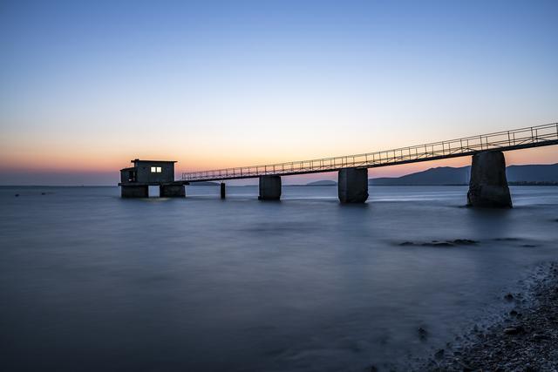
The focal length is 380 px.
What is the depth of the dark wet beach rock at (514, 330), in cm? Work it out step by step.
Edges: (503, 331), (524, 328)
True size ≈ 28.7 cm
Apparent size = √((524 − 503)² + (331 − 328)²) = 21 px
Depth = focal length × true size / apparent size = 380 × 28.7 / 21 = 519.3 cm
